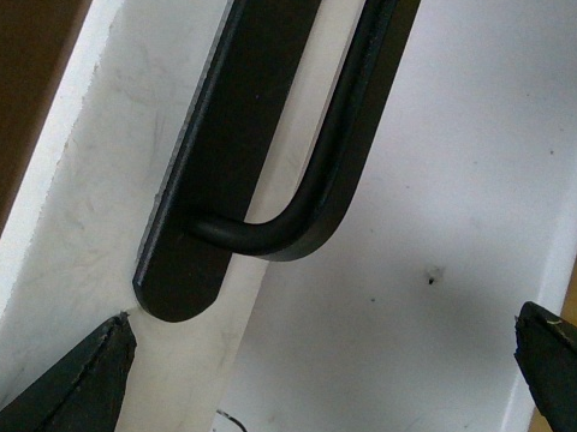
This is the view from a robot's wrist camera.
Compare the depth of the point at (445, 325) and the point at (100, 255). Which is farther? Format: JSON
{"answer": "point at (445, 325)"}
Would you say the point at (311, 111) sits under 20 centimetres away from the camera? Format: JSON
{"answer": true}
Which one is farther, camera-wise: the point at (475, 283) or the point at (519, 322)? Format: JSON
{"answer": "point at (475, 283)"}
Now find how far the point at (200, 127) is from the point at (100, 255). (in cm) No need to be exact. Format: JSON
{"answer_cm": 3}
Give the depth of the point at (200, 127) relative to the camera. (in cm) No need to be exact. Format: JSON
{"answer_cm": 10}
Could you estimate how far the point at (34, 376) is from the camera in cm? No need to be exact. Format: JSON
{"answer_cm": 9}
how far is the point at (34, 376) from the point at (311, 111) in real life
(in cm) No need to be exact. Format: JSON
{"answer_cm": 9}
